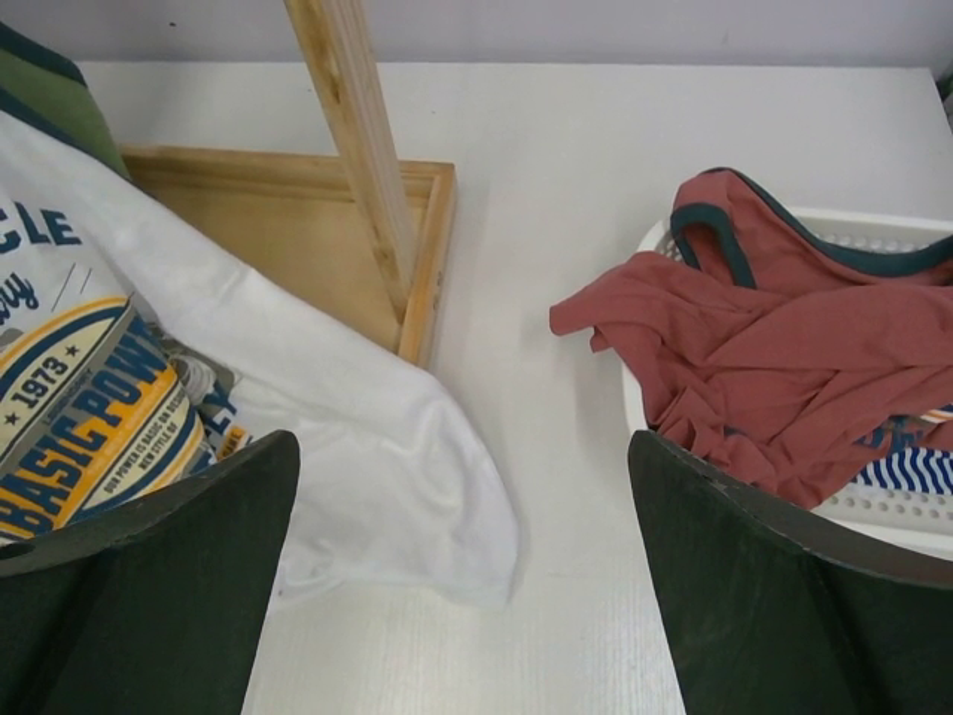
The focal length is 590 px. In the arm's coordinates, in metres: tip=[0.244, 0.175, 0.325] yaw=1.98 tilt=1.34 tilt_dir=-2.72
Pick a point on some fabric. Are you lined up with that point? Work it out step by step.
Fabric: pixel (402, 502)
Going straight down, the gripper lands at: (495, 577)
Gap right in the image ≈ -0.068 m
Gap up in the image ≈ 0.054 m
Image right, in the arm's axes = (cos(yaw), sin(yaw)) = (cos(1.98), sin(1.98)) = (-0.398, 0.917)
Image up, in the arm's axes = (-sin(yaw), cos(yaw)) = (-0.917, -0.398)
Move = gap right × image right + gap up × image up = -0.068 × (-0.398, 0.917) + 0.054 × (-0.917, -0.398) = (-0.022, -0.084) m
Target = tip + move = (0.244, 0.175) + (-0.022, -0.084) = (0.222, 0.091) m
Length of the move = √((-0.022)² + (-0.084)²) = 0.087 m
Lined up (within 0.02 m)? 0.087 ≥ 0.02, so no
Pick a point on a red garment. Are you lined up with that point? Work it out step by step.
Red garment: pixel (782, 379)
Going straight down, the gripper lands at: (495, 577)
Gap right in the image ≈ 0.217 m
Gap up in the image ≈ 0.134 m
Image right, in the arm's axes = (cos(yaw), sin(yaw)) = (cos(1.98), sin(1.98)) = (-0.398, 0.917)
Image up, in the arm's axes = (-sin(yaw), cos(yaw)) = (-0.917, -0.398)
Move = gap right × image right + gap up × image up = 0.217 × (-0.398, 0.917) + 0.134 × (-0.917, -0.398) = (-0.209, 0.146) m
Target = tip + move = (0.244, 0.175) + (-0.209, 0.146) = (0.035, 0.321) m
Length of the move = √((-0.209)² + 0.146²) = 0.255 m
Lined up (within 0.02 m)? 0.255 ≥ 0.02, so no
